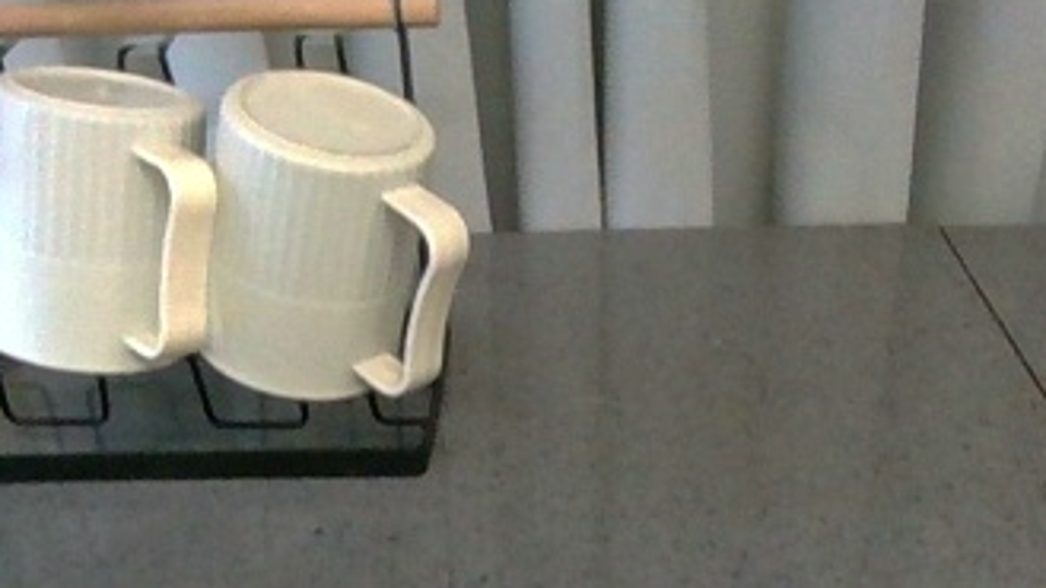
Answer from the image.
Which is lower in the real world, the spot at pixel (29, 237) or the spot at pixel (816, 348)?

the spot at pixel (816, 348)

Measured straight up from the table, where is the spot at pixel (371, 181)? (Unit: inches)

about 5.4 in

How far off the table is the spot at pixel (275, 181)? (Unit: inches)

about 5.4 in

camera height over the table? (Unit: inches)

about 11.2 in

